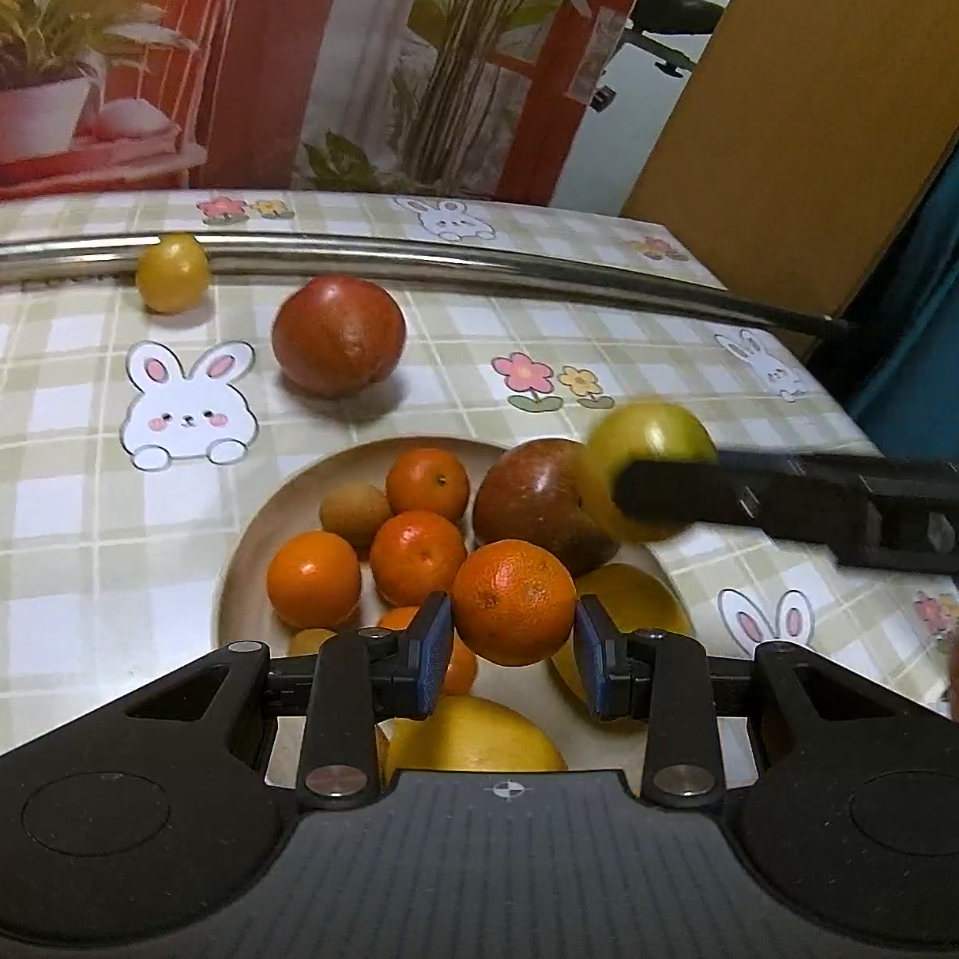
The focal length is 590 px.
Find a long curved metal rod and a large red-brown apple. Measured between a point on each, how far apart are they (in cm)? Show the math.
Long curved metal rod: pixel (238, 254), depth: about 33.5 cm
Large red-brown apple: pixel (339, 336), depth: about 28.0 cm
Difference across the image: about 11.6 cm
Depth difference = 33.5 - 28.0 = 5.5 cm
Distance = sqrt(difference across the image^2 + depth difference^2) = sqrt(11.6^2 + 5.5^2) = 12.8 cm
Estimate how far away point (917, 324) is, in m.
0.584
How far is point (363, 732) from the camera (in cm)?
7.1
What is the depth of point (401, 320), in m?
0.307
